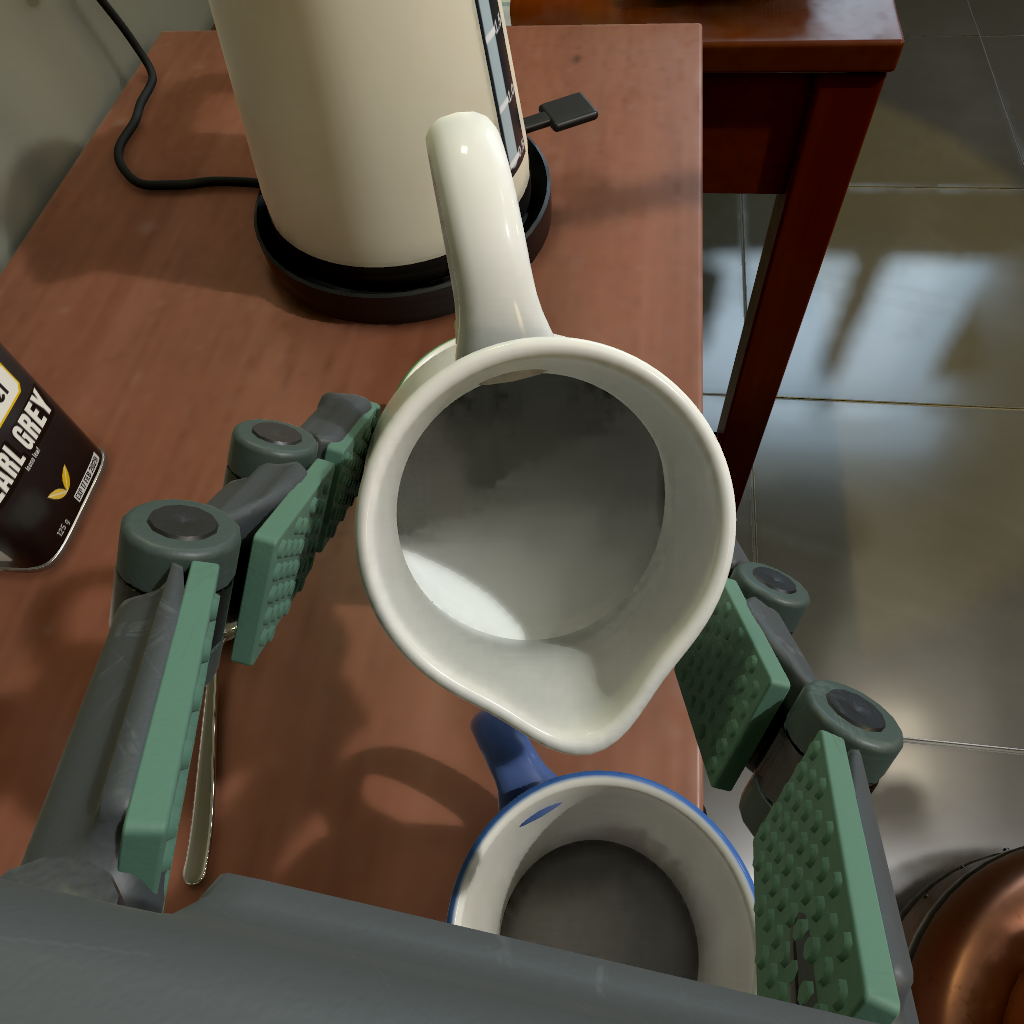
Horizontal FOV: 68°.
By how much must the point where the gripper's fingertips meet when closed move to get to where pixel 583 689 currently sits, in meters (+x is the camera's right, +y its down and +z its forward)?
(0.012, 0.029, -0.033)

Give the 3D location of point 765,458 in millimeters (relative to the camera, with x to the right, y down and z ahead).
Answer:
(439, -93, 1316)

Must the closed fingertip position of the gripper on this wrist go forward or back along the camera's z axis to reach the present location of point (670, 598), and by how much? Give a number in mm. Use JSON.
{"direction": "back", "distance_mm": 35}

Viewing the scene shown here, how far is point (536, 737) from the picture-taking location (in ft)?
0.417

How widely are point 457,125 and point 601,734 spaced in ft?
0.349

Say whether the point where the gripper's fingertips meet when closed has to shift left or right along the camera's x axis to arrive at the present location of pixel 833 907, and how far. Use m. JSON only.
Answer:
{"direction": "right", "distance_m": 0.035}

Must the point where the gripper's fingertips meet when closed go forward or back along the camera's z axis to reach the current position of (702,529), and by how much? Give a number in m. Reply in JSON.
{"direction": "back", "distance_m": 0.040}

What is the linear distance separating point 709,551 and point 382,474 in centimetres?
5.6

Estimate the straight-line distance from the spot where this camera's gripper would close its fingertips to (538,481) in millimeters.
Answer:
15

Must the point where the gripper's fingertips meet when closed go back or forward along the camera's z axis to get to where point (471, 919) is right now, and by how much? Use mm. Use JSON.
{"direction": "forward", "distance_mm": 36}

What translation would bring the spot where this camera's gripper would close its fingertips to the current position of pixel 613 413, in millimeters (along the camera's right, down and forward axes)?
(24, -28, 17)

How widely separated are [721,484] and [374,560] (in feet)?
0.188

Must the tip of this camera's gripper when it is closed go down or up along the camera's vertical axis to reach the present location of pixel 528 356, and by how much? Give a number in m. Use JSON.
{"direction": "up", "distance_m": 0.028}

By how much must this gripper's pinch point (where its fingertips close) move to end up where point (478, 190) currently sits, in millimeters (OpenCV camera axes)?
(-6, -56, -47)

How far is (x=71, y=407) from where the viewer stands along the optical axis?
0.420 meters

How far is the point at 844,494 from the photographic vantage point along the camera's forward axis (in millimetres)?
1267

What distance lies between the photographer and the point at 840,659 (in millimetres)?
1124

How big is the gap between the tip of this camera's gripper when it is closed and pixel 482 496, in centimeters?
1.3

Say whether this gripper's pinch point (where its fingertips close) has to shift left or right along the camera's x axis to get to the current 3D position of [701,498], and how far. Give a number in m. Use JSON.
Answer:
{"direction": "right", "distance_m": 0.031}

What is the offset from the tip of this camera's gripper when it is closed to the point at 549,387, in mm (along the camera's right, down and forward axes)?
(9, -35, 23)
